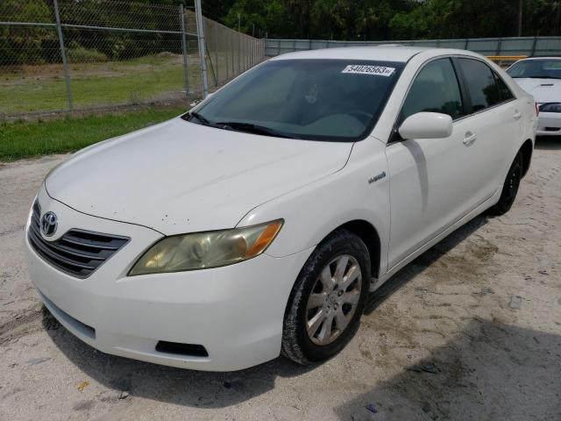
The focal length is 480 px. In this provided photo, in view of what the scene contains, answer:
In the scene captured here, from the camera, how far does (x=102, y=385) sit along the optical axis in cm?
238

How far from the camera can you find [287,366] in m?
2.54

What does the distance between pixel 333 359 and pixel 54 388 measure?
4.63 ft

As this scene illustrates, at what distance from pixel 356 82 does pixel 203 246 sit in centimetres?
168

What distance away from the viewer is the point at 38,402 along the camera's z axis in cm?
226

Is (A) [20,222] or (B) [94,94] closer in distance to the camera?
(A) [20,222]

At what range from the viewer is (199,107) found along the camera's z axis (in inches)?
145

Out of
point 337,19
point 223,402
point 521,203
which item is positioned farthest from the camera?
point 337,19

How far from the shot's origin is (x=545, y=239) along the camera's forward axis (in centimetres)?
424

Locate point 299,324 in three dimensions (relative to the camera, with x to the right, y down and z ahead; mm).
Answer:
(89, 540, 2281)

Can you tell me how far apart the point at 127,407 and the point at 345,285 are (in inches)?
47.7

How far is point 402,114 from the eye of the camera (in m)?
2.93

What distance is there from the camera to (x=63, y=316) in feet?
7.69

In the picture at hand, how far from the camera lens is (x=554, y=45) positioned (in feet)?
90.7

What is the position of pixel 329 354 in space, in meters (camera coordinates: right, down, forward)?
(0.26, 0.76, 2.55)

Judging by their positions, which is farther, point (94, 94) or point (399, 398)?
point (94, 94)

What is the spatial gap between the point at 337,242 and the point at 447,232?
1.52 meters

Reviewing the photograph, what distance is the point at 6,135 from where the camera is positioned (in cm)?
785

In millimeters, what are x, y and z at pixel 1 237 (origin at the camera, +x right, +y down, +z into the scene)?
(-2347, 225, 4059)

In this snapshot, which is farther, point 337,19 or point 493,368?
point 337,19

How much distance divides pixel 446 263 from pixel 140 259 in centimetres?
258

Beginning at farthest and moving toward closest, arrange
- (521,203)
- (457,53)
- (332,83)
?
(521,203)
(457,53)
(332,83)

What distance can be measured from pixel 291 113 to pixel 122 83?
42.1 ft
